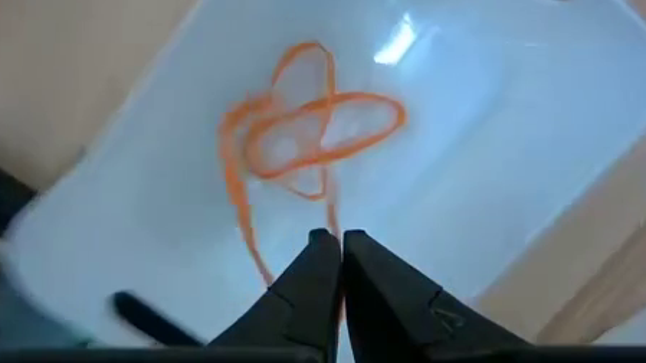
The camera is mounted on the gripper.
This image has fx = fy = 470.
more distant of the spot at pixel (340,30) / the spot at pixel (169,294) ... the spot at pixel (169,294)
